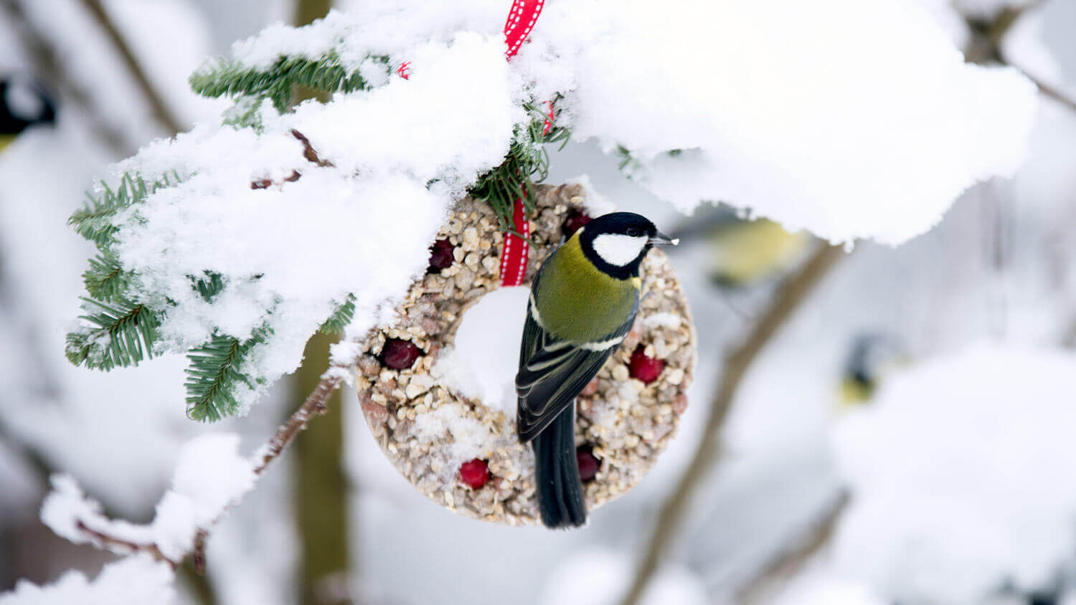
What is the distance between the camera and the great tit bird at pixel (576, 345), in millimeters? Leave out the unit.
334
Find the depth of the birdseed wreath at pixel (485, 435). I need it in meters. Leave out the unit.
0.352
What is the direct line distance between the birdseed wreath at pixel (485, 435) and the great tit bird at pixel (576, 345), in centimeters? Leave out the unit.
5.9
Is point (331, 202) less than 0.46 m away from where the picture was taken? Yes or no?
yes
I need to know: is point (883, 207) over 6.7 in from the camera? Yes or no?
yes
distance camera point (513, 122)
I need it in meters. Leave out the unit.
0.272
